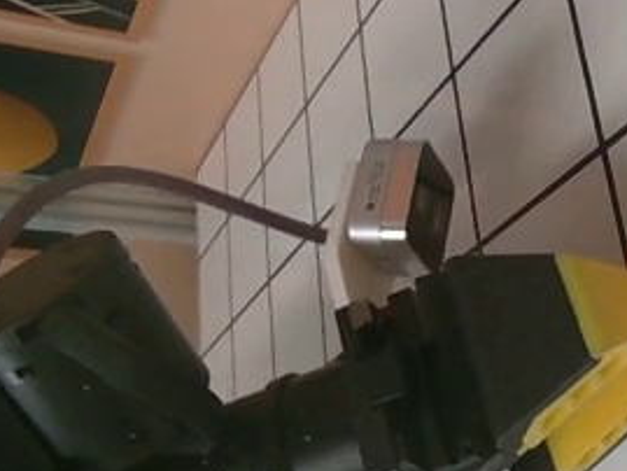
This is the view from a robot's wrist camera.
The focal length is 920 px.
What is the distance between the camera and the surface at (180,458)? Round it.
29 cm

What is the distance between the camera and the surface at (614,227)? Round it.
35 cm

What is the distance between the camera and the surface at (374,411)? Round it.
27 cm

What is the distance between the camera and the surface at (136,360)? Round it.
28 cm

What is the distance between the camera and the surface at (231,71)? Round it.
83 cm

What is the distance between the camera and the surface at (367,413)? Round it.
27 cm

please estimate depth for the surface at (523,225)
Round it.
41 cm

